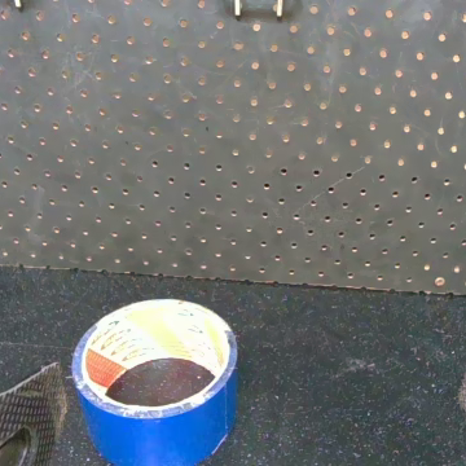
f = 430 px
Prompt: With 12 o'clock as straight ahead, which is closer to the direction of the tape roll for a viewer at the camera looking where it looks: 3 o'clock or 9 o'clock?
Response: 9 o'clock

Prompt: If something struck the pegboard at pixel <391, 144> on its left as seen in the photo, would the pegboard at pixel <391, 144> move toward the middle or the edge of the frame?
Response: The edge

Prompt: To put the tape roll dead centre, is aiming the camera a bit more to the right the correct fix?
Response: No

